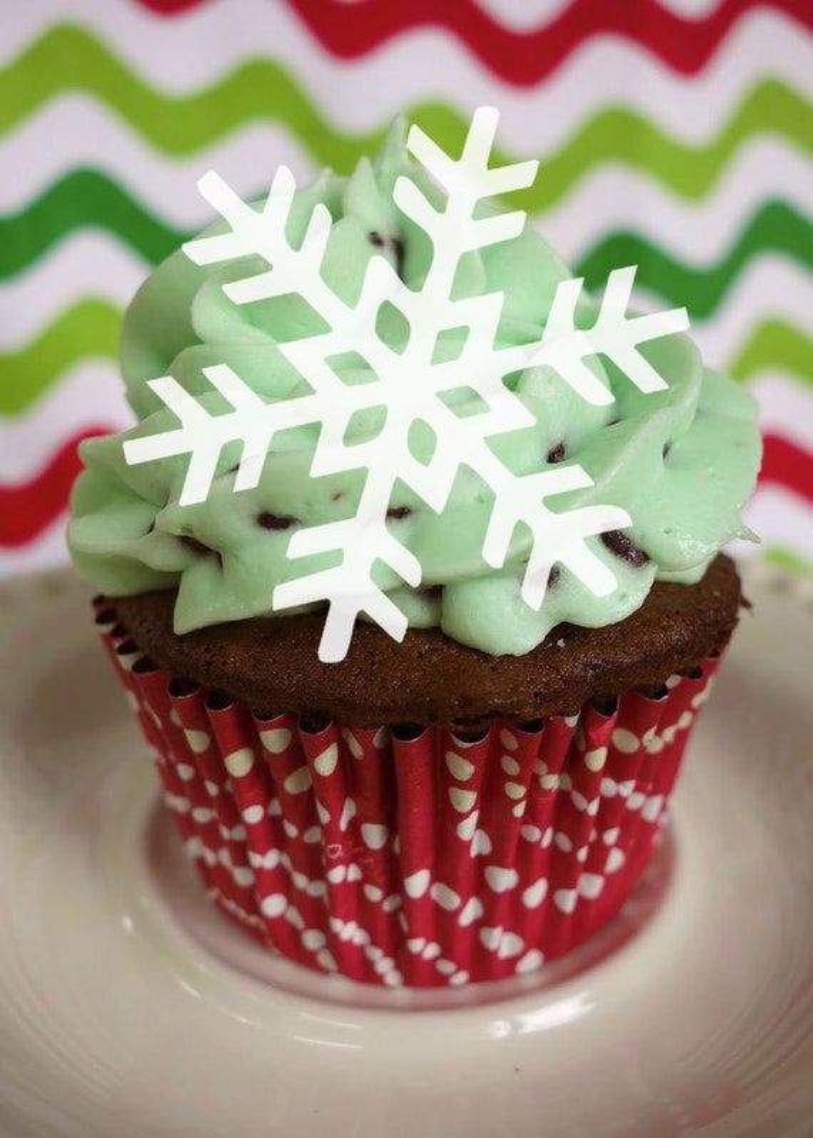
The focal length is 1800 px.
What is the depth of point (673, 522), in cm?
18.3
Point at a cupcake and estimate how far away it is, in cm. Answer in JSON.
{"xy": [411, 566], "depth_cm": 17.7}
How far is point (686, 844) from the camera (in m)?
0.229
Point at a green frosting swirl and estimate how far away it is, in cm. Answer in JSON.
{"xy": [457, 592], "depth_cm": 17.9}
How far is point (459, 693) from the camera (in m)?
0.179
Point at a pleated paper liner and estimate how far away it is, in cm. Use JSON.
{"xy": [414, 824], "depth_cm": 19.1}
